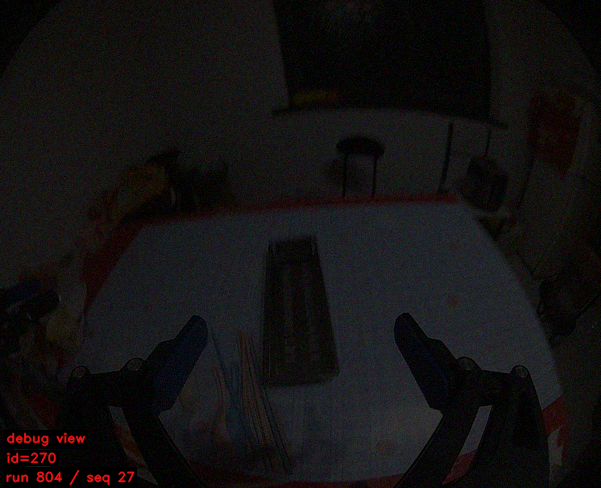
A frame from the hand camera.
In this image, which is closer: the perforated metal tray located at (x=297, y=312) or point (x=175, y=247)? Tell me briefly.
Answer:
The perforated metal tray located at (x=297, y=312) is nearer.
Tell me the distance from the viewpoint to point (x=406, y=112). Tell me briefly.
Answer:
About 103.6 centimetres.
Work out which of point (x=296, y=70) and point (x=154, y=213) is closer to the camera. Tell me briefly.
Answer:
It's point (x=154, y=213).
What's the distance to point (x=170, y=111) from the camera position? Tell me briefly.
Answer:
That's 104.0 centimetres.
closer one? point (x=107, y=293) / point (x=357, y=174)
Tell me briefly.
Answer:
Point (x=107, y=293) is closer to the camera.
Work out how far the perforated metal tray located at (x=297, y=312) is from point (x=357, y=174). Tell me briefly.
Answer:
About 113.2 centimetres, straight-line.
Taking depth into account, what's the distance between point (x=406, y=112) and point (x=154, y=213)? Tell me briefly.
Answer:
Looks like 139.0 centimetres.
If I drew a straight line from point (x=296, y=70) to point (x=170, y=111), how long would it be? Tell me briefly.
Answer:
About 77.6 centimetres apart.
